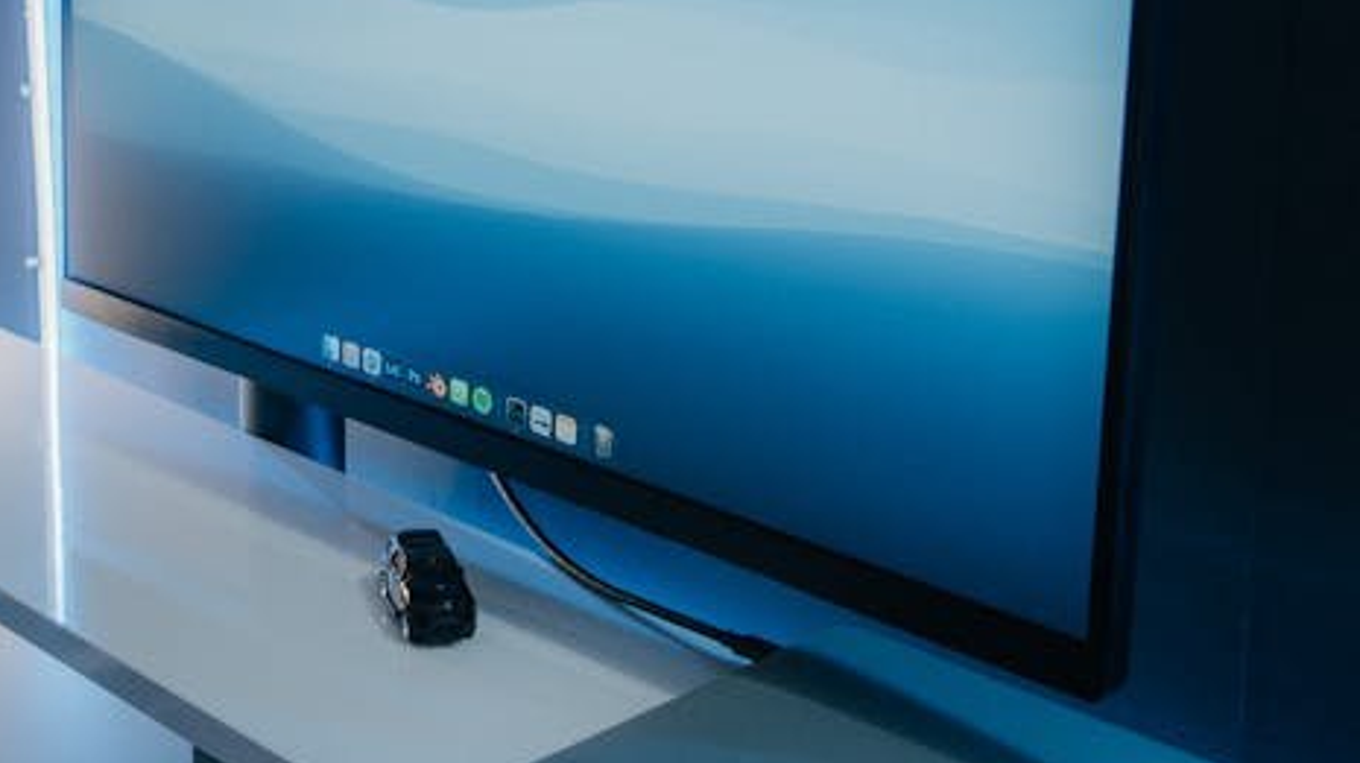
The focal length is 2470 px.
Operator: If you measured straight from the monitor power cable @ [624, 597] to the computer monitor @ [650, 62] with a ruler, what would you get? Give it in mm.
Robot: 284 millimeters
